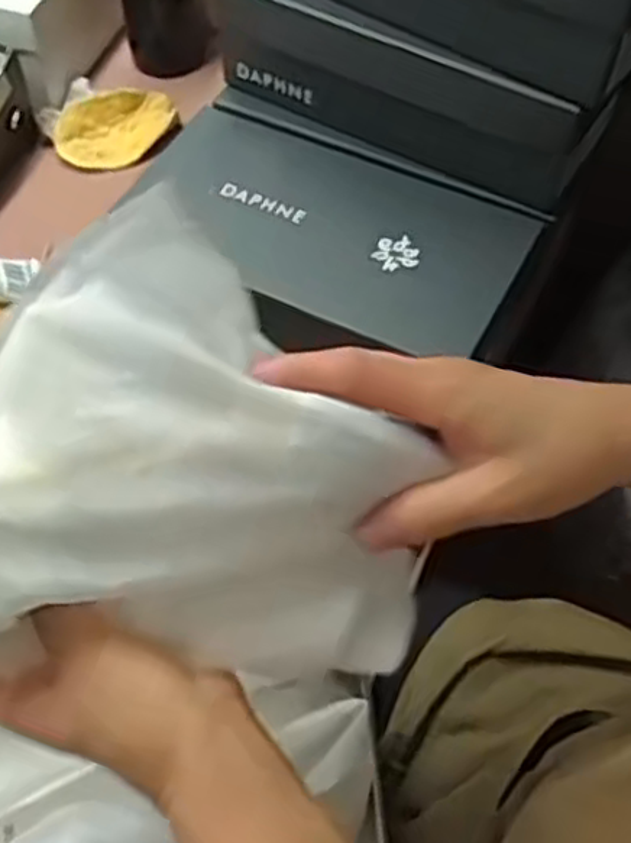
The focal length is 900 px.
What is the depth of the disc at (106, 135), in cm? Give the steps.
Edge pixels: (51, 136), (178, 123)
True size ≈ 12.0 cm
Apparent size = √((178 − 51)² + (136 − 123)²) = 128 px
Distance = focal length × true size ÷ apparent size = 900 × 12.0 ÷ 128 = 84.4 cm
